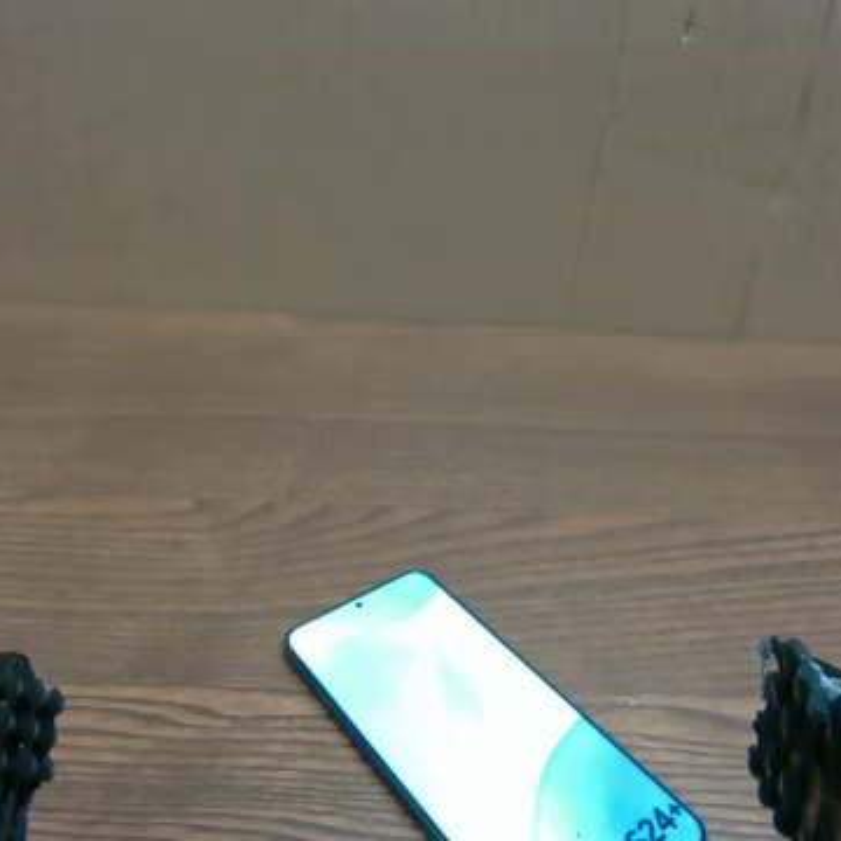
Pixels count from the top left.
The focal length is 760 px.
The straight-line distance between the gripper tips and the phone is 0.19 metres.
